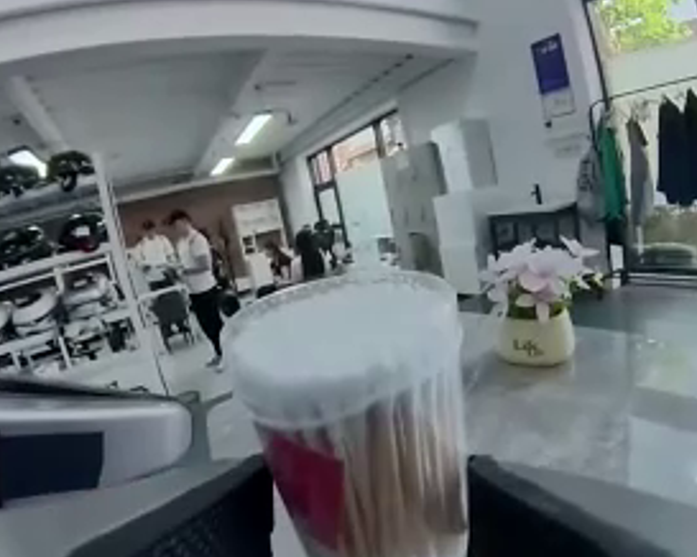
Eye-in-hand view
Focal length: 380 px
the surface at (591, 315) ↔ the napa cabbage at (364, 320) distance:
can't see any napa cabbage
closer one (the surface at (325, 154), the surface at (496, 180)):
the surface at (496, 180)
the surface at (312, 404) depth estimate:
0.06 m
